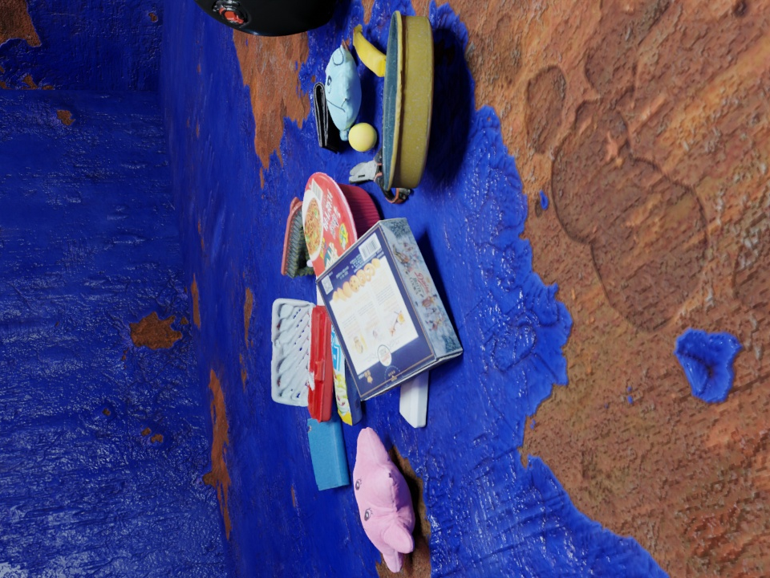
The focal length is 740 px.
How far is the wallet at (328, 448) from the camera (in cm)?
132.8
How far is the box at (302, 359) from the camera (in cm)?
129.3
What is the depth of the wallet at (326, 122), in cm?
113.6
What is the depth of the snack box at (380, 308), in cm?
93.4
